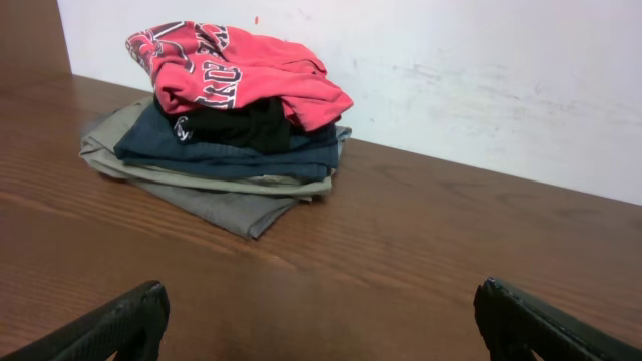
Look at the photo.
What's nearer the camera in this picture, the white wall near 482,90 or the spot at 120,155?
spot at 120,155
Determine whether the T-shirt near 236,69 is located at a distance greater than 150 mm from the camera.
yes
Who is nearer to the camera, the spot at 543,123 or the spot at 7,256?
spot at 7,256
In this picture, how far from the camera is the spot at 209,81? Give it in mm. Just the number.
345
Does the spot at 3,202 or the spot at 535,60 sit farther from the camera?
spot at 535,60
